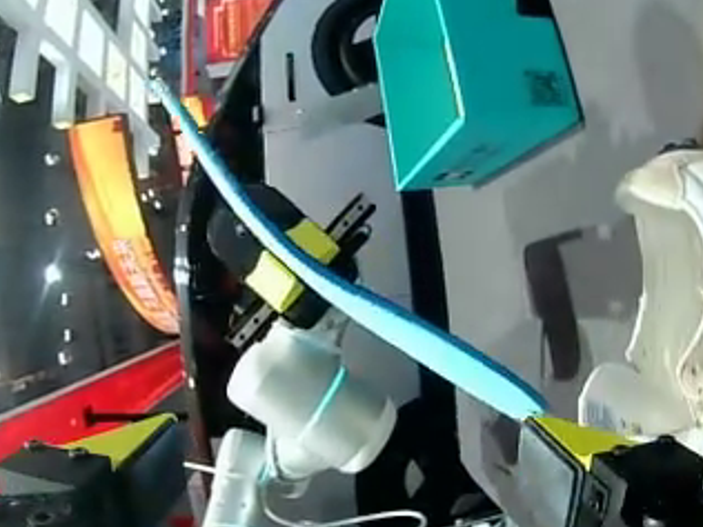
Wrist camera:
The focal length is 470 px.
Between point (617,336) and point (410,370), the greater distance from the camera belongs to point (410,370).
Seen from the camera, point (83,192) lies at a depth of 6.47 m.
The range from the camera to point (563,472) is 0.08 m.
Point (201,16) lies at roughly 6.73 m from the camera.
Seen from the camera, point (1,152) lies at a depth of 5.05 m.
